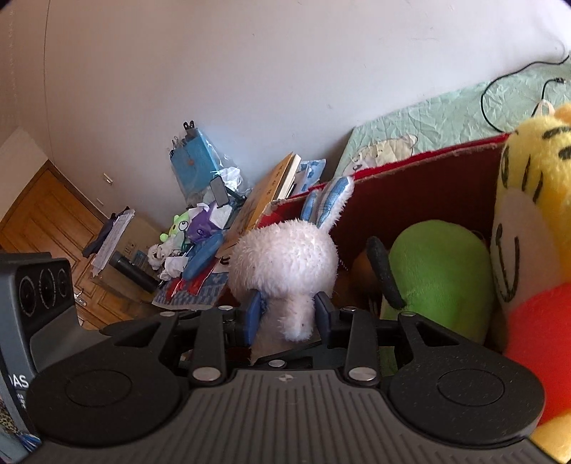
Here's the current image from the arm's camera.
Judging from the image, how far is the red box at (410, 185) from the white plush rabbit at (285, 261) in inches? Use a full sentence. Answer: The vector from the red box at (410, 185) to the white plush rabbit at (285, 261) has a length of 4.5 inches.
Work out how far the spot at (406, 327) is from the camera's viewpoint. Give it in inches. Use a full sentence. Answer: From where the picture was taken, the spot at (406, 327) is about 3.0 inches away.
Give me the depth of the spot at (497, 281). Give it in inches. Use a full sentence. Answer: The spot at (497, 281) lies at roughly 4.0 inches from the camera.
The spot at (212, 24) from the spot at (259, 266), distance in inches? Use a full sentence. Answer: The spot at (259, 266) lies at a distance from the spot at (212, 24) of about 25.8 inches.
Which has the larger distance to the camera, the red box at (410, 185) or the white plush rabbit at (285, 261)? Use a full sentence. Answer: Between the white plush rabbit at (285, 261) and the red box at (410, 185), the one that lies farther from the camera is the red box.
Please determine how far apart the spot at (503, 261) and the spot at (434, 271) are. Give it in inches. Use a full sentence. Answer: The spot at (434, 271) lies at a distance from the spot at (503, 261) of about 1.5 inches.
